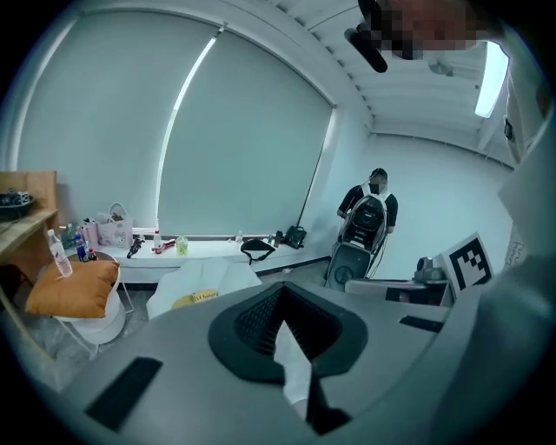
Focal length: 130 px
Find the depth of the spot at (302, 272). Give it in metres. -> 1.94
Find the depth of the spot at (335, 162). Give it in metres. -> 1.66
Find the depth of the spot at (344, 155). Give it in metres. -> 1.72
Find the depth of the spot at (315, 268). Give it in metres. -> 2.17
